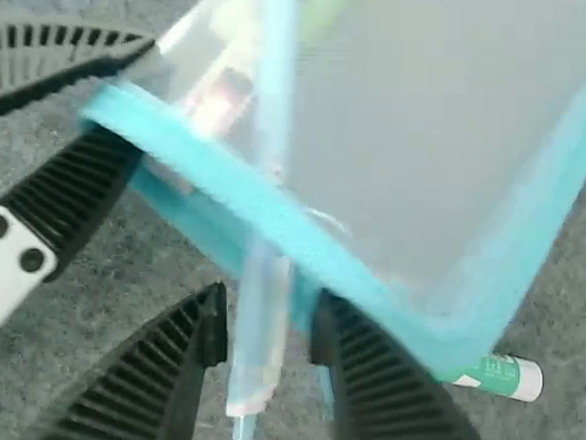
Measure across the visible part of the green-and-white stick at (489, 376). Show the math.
Real size ≈ 1.8 cm
Opposite edges: (486, 391), (494, 355)
Size in the image = √((494 - 486)² + (391 - 355)²) = 37 px
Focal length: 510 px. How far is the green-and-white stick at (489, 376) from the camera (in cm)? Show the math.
Depth = focal length · real size / size in the image = 510 · 1.8 / 37 = 24.8 cm
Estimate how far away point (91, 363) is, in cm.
24.8
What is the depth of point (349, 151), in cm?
18.7
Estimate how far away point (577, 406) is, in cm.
26.6
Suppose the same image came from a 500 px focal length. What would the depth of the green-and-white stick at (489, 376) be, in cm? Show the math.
Depth = focal length · real size / size in the image = 500 · 1.8 / 37 = 24.3 cm
